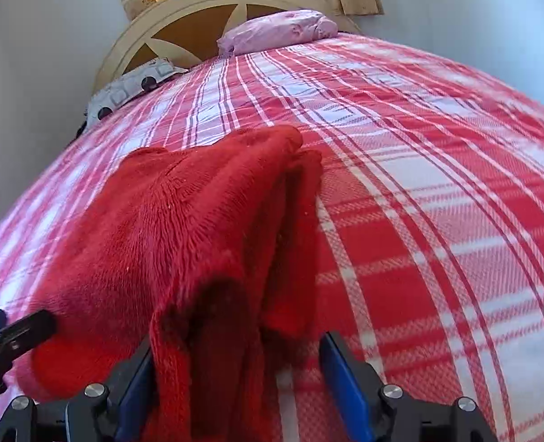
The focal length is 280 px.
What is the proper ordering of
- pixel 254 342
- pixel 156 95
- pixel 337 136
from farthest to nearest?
pixel 156 95
pixel 337 136
pixel 254 342

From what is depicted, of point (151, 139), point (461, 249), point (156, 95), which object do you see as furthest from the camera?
point (156, 95)

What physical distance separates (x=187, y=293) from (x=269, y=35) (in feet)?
4.07

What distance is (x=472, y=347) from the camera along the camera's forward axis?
0.09m

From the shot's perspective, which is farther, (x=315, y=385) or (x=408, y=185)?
(x=408, y=185)

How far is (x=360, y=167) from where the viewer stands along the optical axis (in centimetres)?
19.5

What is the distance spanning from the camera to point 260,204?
4.95 inches

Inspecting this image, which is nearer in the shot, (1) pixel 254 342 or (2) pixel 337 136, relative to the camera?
(1) pixel 254 342

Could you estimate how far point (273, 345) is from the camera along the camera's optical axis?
0.367ft

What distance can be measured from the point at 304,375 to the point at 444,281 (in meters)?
0.08

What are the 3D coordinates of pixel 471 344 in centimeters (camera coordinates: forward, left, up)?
(8.7, -8.8, -4.7)

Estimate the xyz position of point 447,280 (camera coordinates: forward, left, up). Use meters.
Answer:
(0.111, -0.085, -0.024)

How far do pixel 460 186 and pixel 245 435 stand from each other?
18.6 cm

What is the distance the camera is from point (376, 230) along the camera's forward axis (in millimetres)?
145

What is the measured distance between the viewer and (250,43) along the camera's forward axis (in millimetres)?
1022

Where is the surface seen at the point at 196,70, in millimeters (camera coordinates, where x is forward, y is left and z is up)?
(1134, 325, 723)

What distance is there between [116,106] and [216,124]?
3.419ft

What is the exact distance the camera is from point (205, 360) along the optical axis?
0.08 meters

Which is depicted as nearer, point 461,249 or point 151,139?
point 461,249

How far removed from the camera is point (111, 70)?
135.2 cm

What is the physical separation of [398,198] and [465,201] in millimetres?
46

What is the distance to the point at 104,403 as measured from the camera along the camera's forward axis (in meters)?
0.05

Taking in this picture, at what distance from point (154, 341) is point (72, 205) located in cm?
35.6
